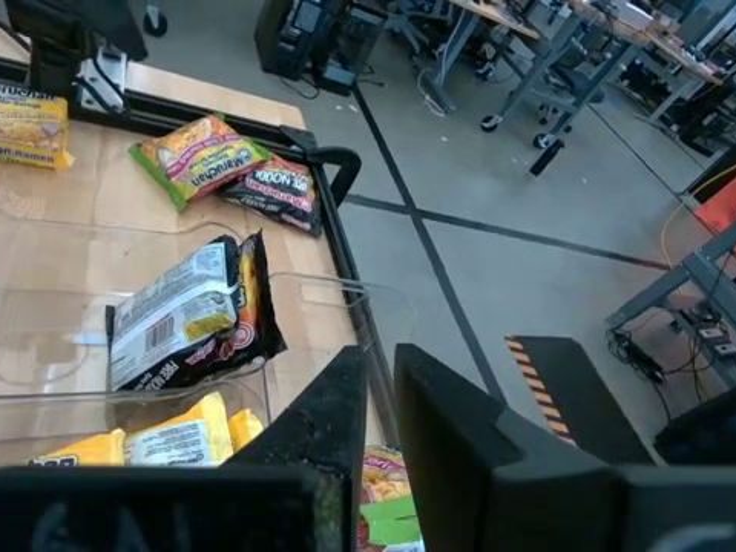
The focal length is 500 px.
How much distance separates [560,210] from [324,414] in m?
3.50

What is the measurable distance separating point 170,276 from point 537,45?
3.53 m

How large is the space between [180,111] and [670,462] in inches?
92.19

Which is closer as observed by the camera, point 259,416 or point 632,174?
point 259,416

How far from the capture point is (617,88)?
20.459ft

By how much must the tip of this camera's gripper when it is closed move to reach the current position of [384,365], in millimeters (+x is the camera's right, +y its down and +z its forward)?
(15, 83, 456)

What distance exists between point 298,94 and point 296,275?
2366mm

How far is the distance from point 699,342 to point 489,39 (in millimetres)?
2736

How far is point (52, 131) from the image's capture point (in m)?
0.54

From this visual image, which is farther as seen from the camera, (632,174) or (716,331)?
(632,174)

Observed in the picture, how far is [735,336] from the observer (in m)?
2.48

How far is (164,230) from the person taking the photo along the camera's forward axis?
22.22 inches

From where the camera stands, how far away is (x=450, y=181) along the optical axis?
9.445 feet

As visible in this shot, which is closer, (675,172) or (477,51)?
(477,51)

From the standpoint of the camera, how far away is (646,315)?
279.2 centimetres

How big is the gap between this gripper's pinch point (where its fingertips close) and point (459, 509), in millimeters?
44

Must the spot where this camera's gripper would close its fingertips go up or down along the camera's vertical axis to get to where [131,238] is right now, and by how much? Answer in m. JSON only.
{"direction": "up", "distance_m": 0.061}

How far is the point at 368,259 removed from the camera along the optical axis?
207.7 centimetres

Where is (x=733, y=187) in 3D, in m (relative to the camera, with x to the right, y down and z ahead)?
(2.939, -0.712, 4.226)

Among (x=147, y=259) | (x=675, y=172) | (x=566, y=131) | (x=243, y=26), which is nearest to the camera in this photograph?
(x=147, y=259)

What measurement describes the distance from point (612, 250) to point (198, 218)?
319.2cm

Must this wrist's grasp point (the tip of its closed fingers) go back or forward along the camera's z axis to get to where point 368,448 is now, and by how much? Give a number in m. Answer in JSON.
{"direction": "forward", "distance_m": 0.343}

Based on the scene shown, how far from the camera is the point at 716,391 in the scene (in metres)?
2.53

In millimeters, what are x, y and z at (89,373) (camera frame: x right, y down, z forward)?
(-246, 86, 417)

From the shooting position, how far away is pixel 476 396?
79 millimetres

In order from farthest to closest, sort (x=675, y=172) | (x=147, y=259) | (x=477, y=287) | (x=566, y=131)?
1. (x=675, y=172)
2. (x=566, y=131)
3. (x=477, y=287)
4. (x=147, y=259)

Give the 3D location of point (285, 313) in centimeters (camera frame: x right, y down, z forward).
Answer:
(-9.7, 4.4, 57.2)
